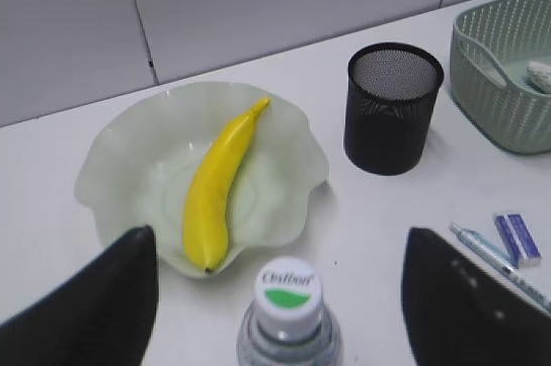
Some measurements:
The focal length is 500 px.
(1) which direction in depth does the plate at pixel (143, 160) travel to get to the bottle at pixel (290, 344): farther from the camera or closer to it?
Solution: closer
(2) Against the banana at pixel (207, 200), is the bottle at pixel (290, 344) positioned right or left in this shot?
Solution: right
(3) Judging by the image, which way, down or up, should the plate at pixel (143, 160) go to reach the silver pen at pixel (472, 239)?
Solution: down
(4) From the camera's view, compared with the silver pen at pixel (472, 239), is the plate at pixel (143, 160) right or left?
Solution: left
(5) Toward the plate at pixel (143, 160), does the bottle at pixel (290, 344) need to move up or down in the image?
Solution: up
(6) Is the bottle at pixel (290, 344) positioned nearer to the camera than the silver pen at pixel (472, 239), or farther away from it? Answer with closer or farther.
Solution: closer
